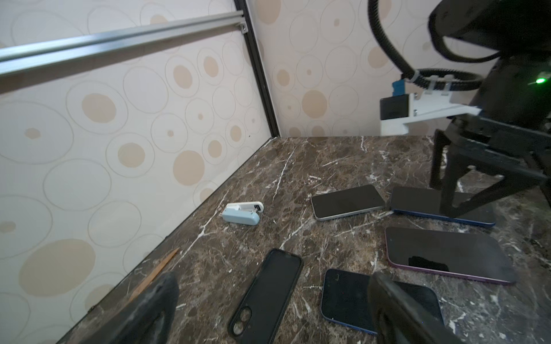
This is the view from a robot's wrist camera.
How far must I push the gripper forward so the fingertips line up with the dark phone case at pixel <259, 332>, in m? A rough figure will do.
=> 0.10 meters
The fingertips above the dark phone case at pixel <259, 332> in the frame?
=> Yes
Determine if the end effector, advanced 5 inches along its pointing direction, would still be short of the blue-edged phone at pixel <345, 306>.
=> No
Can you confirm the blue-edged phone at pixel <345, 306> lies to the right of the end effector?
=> Yes
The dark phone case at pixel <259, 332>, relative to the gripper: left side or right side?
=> Left
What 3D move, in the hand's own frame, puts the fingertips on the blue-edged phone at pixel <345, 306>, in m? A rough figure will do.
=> Right by 0.11 meters, then down by 0.20 meters, then forward by 0.10 meters
